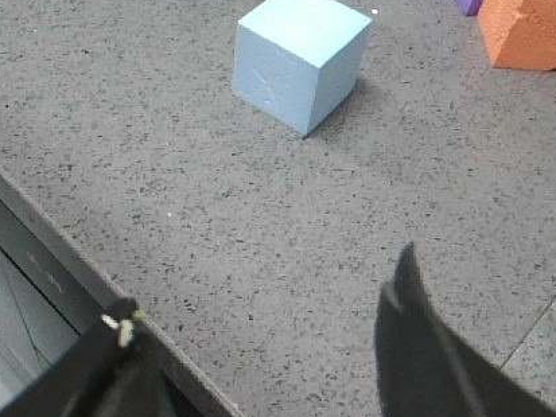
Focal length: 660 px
What is the Euclidean distance between the surface at x=148, y=167 and the surface at x=201, y=179? About 32 millimeters.
What's the spatial distance between the surface at x=509, y=225 and the surface at x=265, y=241? About 142 millimeters.
Depth to the surface at x=391, y=307, please. About 108 millimeters.
